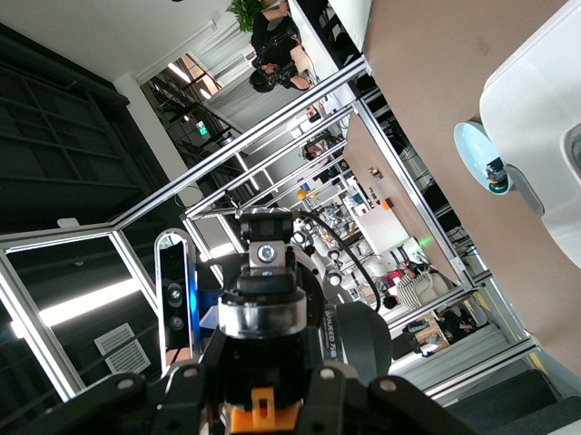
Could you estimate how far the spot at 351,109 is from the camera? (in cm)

~197.7 cm

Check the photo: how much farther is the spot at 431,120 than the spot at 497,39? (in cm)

~43.2 cm

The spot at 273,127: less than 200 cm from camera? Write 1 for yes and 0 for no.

1

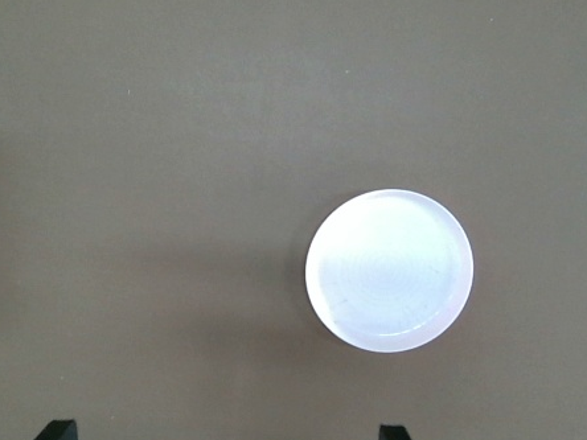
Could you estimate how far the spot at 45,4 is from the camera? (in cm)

~55.7 cm

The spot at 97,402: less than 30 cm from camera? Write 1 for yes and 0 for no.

0

